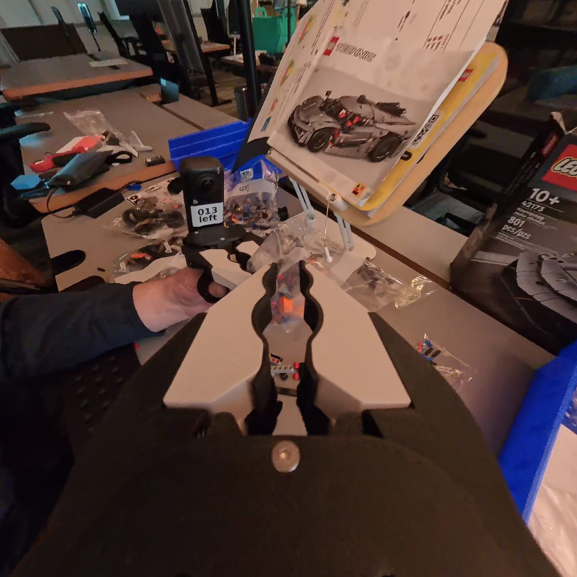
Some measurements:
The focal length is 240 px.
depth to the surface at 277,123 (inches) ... 18
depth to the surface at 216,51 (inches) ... 144
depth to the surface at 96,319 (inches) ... 13
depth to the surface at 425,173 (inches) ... 12
